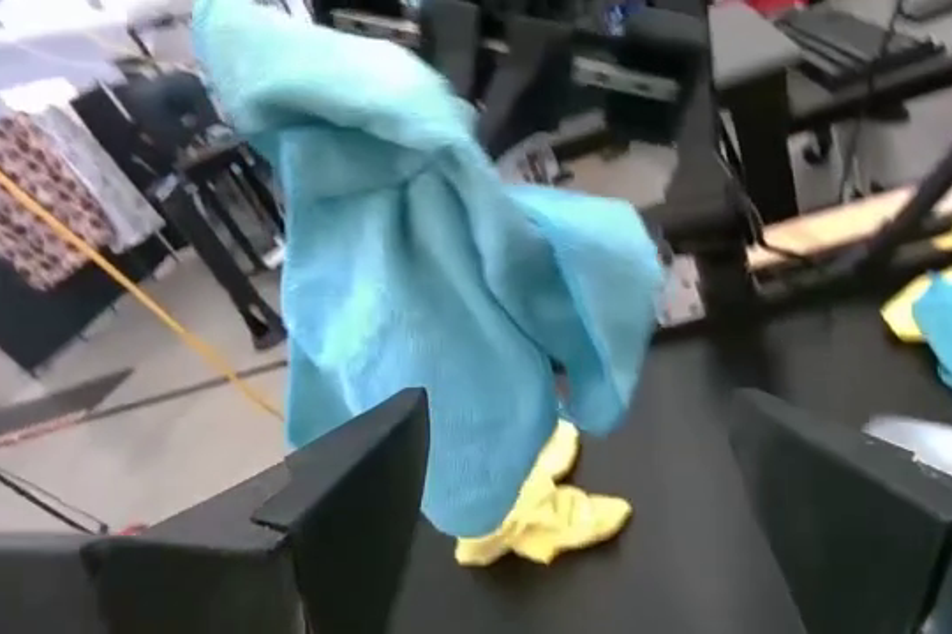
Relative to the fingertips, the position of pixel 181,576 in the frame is lower.
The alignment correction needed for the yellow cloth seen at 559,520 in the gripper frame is 0.3 inches to the right and 10.1 inches down.
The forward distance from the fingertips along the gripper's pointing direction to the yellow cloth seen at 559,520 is 11.3 inches.
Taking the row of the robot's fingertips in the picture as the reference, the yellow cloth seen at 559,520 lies below it.
